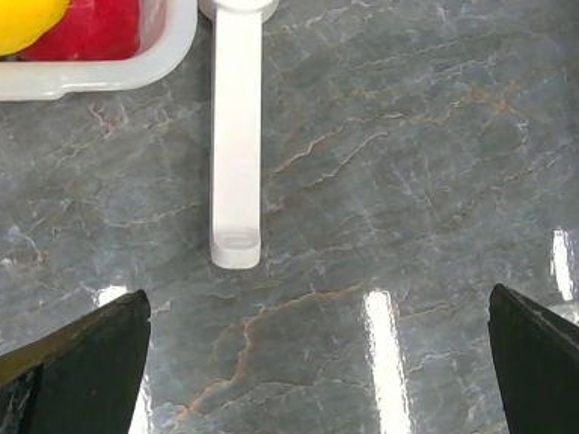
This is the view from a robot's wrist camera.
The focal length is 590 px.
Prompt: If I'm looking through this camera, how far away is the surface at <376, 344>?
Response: 0.390 meters

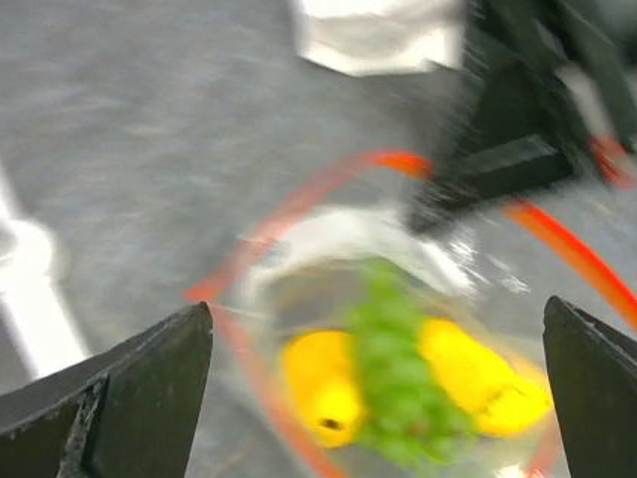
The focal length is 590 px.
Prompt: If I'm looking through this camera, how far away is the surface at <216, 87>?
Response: 0.528 meters

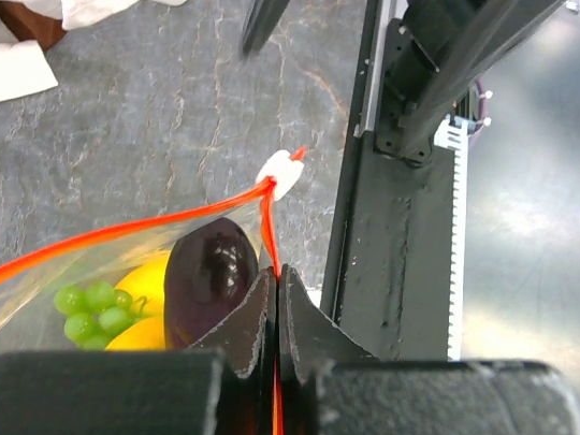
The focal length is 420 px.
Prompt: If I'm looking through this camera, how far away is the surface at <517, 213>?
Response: 0.490 meters

